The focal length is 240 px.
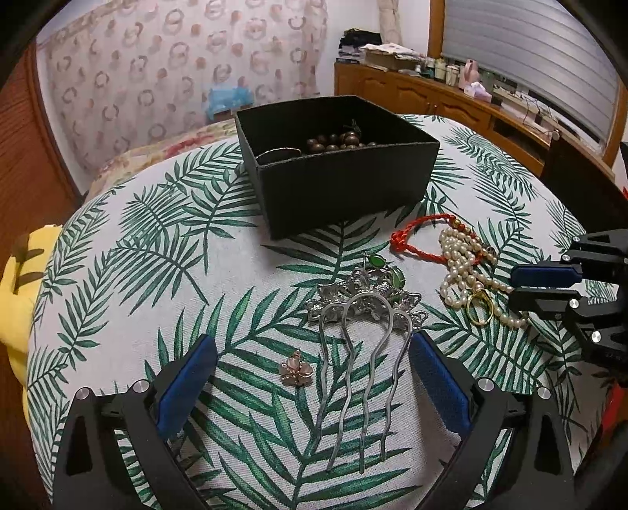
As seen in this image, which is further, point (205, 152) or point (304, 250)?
point (205, 152)

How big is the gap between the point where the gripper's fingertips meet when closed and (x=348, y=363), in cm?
3.0

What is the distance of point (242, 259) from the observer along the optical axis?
0.490 ft

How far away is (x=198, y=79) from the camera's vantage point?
1.274m

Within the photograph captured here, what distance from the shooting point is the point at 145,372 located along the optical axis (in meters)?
0.102

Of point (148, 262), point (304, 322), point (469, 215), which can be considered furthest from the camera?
point (469, 215)

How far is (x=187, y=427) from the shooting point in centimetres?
8.7

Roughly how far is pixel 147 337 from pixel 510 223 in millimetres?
304

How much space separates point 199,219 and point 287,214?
0.082 m

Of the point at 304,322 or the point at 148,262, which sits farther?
the point at 148,262

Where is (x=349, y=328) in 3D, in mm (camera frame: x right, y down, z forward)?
(19, 32, 121)

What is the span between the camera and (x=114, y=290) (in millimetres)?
135

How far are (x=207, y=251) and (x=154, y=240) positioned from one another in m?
0.057

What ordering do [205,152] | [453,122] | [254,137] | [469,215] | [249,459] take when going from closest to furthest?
1. [249,459]
2. [469,215]
3. [254,137]
4. [205,152]
5. [453,122]

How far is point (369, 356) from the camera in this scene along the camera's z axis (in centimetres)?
11.2

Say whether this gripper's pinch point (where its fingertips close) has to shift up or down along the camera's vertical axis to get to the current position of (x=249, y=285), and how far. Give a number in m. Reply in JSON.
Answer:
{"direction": "up", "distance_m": 0.024}

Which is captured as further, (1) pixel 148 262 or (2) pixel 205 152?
(2) pixel 205 152

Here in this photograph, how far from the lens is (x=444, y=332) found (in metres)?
0.117

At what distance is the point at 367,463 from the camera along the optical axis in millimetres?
80

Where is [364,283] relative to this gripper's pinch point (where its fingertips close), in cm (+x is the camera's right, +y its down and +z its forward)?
(2.8, -2.6, 0.1)

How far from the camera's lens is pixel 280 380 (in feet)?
0.346

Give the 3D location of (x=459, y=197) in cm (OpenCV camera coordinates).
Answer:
(13.8, -6.6, 19.1)

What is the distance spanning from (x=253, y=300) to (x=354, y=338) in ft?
0.193

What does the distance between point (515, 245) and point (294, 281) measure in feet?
0.623

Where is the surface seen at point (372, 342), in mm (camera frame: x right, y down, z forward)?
(30, 38, 116)

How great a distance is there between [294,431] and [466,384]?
0.246 feet

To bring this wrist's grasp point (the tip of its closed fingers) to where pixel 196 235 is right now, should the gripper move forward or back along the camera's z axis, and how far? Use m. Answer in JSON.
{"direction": "forward", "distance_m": 0.033}
